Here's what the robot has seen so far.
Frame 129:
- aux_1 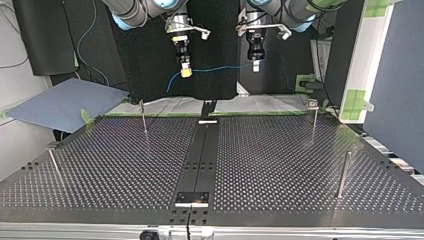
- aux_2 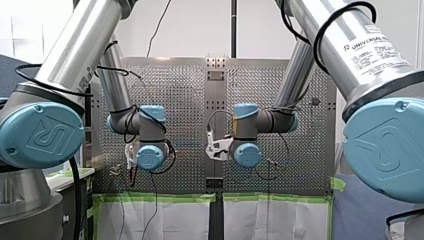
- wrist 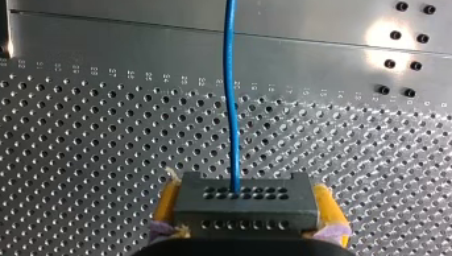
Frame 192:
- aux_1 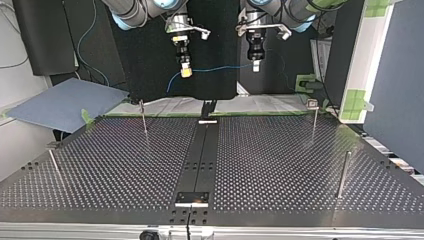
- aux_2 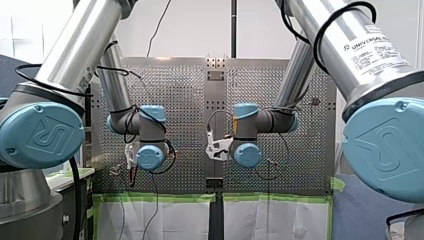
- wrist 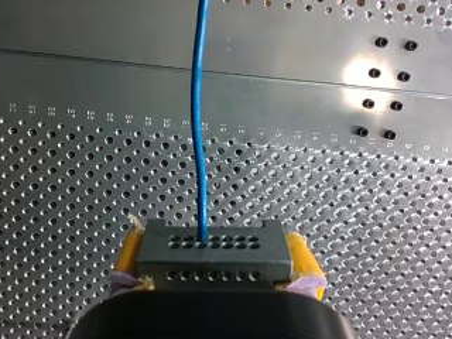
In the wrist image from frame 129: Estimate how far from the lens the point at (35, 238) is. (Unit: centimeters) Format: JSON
{"answer_cm": 51.6}
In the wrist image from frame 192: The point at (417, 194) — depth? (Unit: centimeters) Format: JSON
{"answer_cm": 48.3}
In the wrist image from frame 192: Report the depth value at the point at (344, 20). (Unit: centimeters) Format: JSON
{"answer_cm": 42.7}
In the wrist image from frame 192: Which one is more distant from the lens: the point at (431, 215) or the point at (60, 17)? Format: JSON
{"answer": "point at (431, 215)"}
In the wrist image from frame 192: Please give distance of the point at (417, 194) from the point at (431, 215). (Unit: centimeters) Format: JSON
{"answer_cm": 3.2}
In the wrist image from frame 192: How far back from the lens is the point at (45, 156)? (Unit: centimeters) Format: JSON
{"answer_cm": 45.0}
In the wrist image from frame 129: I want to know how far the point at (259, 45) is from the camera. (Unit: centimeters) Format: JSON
{"answer_cm": 43.7}
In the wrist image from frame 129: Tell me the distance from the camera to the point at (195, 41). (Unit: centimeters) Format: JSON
{"answer_cm": 43.8}
